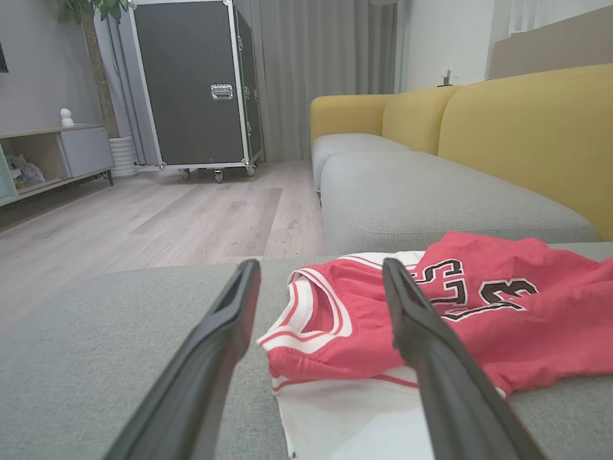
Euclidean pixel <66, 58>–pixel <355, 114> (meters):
2.43
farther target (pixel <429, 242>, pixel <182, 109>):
pixel <182, 109>
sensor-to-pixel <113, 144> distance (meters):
2.76
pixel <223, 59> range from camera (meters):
2.29
